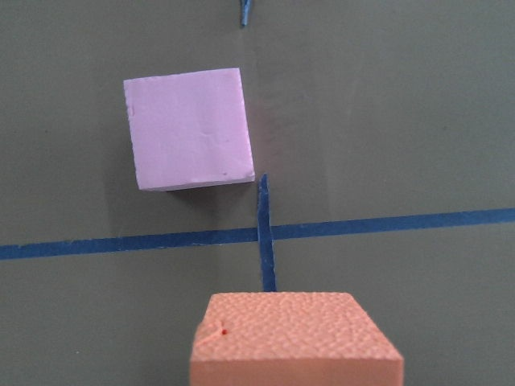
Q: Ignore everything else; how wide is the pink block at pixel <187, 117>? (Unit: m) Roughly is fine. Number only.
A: 0.06
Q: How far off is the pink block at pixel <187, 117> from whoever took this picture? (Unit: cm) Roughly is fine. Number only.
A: 20
